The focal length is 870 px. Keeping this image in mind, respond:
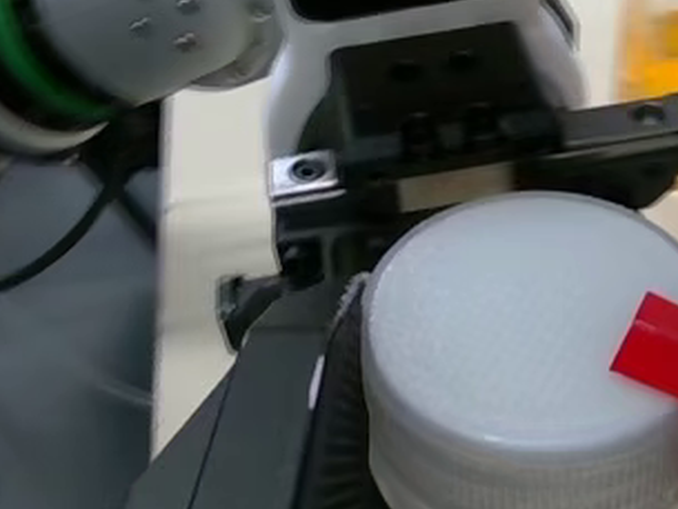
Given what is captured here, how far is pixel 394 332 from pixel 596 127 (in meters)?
0.07

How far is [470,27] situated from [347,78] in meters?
0.02

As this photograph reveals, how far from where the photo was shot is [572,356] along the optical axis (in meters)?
0.08

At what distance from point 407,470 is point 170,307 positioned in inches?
11.20

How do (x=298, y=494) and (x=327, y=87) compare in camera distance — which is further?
(x=327, y=87)

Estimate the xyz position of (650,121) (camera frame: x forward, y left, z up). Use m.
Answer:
(0.137, -0.051, 0.022)

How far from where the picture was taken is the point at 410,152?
0.432ft

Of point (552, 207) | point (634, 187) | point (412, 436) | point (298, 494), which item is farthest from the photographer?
point (634, 187)

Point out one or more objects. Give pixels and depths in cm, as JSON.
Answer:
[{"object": "cap", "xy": [521, 338], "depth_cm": 8.4}]

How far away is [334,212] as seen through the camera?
13.7cm

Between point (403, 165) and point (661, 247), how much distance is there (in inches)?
1.96

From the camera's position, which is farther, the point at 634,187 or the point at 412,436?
the point at 634,187

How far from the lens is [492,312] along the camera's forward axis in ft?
0.28

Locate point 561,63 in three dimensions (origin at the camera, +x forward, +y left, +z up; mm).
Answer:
(154, -40, 35)

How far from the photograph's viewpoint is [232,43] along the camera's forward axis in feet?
0.77

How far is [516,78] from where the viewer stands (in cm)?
14.0

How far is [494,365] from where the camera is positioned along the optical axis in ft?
0.27

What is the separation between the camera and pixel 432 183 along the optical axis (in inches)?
5.26
